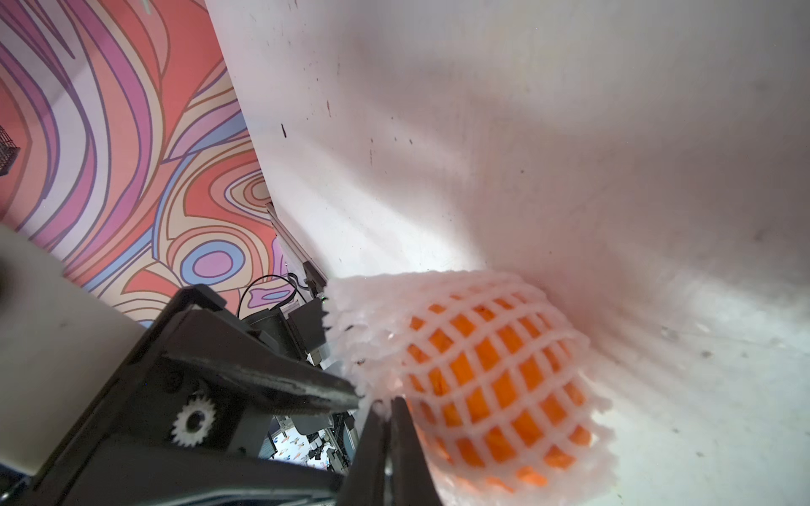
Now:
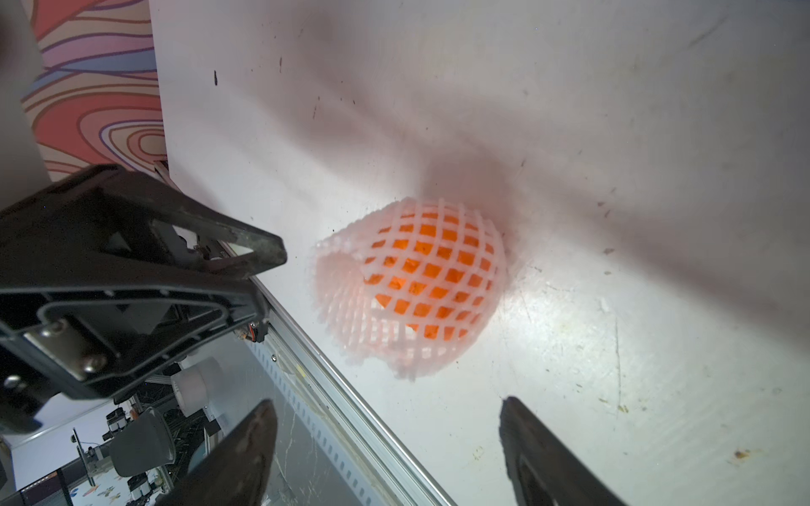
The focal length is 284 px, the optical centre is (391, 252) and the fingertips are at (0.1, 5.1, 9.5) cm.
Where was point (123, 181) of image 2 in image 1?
[185, 332]
